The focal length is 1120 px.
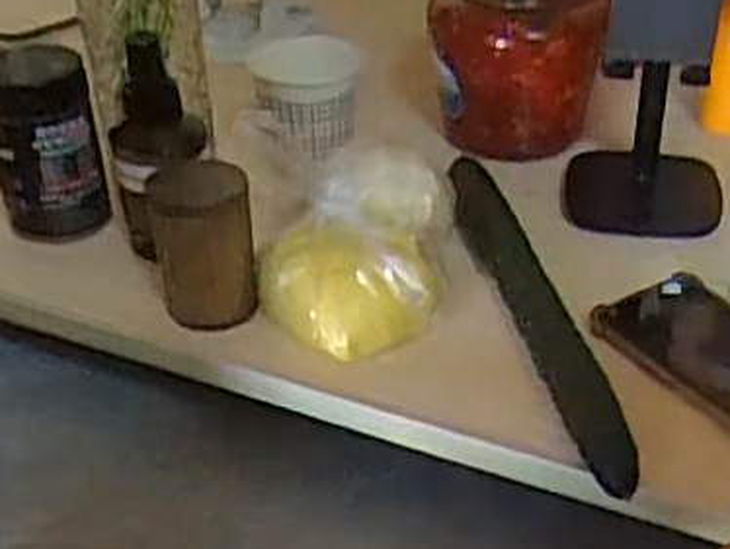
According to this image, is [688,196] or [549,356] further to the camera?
[688,196]

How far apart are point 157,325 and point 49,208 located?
0.13 m

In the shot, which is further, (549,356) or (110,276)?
(110,276)

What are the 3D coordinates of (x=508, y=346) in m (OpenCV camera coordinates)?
(0.080, 0.041, 0.620)

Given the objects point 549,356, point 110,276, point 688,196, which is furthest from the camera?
point 688,196

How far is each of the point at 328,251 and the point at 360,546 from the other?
16.4cm

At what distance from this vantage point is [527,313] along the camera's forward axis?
24.96 inches

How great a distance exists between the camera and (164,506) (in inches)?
25.15

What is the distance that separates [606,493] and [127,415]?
0.31 metres

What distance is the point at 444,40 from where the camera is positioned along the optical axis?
2.549 ft

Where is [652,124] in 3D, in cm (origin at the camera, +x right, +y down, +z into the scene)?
(19.6, -10.1, 76.2)

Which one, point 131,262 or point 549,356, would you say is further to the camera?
point 131,262

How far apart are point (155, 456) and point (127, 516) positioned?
4.9cm

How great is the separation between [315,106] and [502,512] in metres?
0.29

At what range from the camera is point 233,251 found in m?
0.63

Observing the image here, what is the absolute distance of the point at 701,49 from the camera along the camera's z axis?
0.72 m

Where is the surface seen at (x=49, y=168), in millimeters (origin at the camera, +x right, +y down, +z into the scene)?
(-191, -62, 724)

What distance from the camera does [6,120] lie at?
70.2 cm

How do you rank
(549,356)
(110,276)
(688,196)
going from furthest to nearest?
(688,196)
(110,276)
(549,356)

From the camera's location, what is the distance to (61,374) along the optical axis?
723mm

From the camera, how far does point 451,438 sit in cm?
57.6

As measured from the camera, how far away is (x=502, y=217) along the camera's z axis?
28.61 inches

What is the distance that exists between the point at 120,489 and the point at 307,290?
164mm
